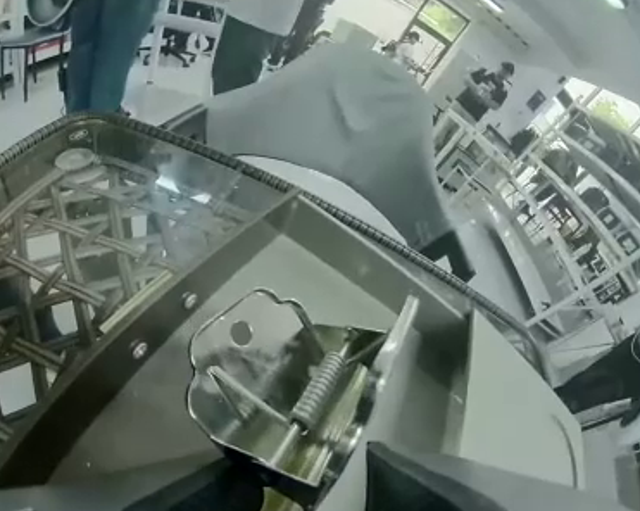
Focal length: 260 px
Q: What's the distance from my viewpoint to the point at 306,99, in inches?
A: I'd estimate 20.2in.
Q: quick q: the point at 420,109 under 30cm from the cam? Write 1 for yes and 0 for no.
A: 0
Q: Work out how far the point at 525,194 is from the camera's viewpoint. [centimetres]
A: 249.9cm from the camera.
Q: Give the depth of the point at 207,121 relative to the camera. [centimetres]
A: 41.8cm.
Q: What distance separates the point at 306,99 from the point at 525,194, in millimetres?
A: roughly 3045mm
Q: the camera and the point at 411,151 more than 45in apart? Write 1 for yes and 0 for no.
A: 0
